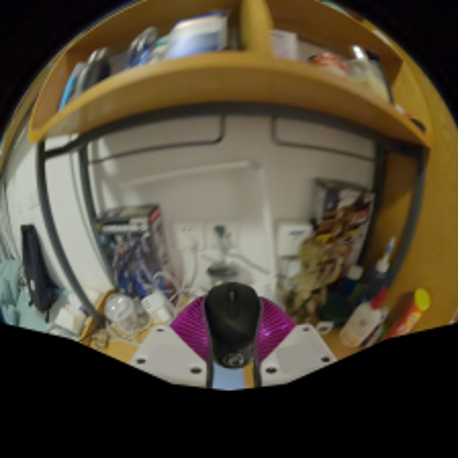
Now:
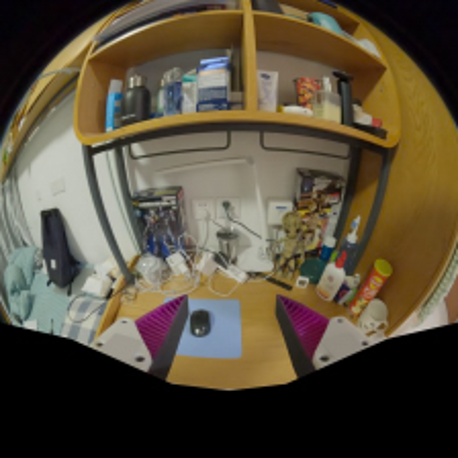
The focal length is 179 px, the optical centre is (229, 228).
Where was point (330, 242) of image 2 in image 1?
[355, 273]
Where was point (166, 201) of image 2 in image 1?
[136, 225]
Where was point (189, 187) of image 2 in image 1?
[168, 204]
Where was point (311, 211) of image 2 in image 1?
[335, 235]
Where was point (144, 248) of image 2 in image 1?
[116, 284]
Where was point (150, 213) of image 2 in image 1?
[117, 241]
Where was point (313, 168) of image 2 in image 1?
[336, 178]
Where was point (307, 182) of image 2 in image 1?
[332, 197]
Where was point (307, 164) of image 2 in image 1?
[329, 172]
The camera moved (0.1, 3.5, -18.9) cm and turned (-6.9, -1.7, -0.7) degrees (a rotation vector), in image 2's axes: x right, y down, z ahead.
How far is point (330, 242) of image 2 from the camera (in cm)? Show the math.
Match in image 1: (355, 273)
Lens distortion: too large to triangulate
Depth ~ 61.6 cm
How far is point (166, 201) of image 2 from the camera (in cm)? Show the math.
Match in image 1: (136, 225)
Lens distortion: too large to triangulate
Depth ~ 58.5 cm
